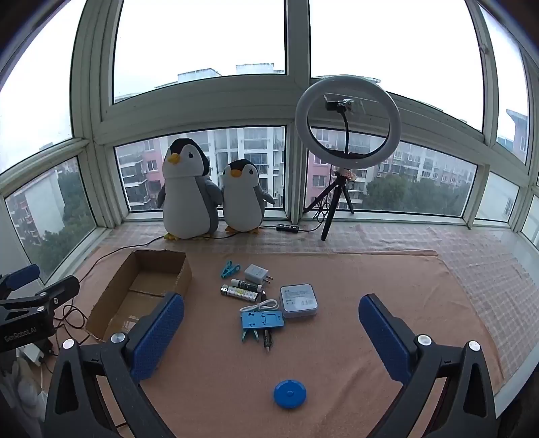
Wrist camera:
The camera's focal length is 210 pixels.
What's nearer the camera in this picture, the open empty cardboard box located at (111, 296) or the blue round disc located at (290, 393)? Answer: The blue round disc
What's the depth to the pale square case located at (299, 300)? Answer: 39.3cm
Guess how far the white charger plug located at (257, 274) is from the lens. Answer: 46.0cm
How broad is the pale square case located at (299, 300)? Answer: 7.1cm
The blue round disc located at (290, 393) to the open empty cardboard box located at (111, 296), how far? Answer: 41.1cm
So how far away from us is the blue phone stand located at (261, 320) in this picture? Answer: 36.3cm
